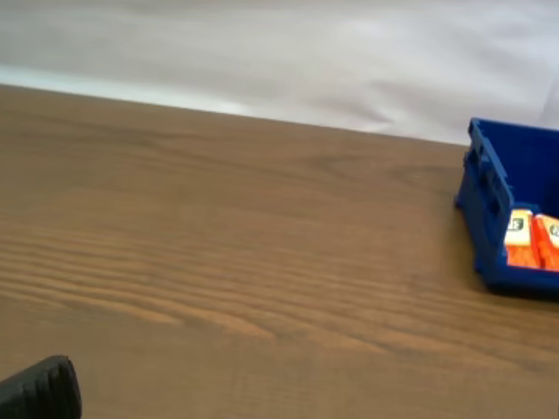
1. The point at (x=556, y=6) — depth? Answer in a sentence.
The distance from the camera to the point at (x=556, y=6) is 49.8cm.
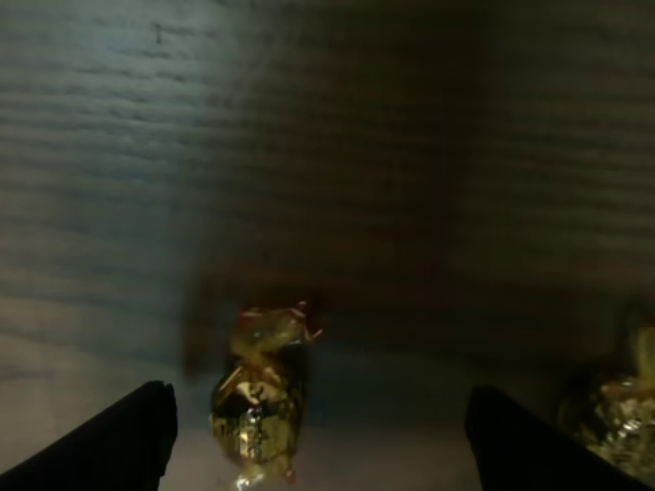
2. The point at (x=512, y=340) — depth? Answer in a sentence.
The distance from the camera to the point at (x=512, y=340) is 10.3cm.
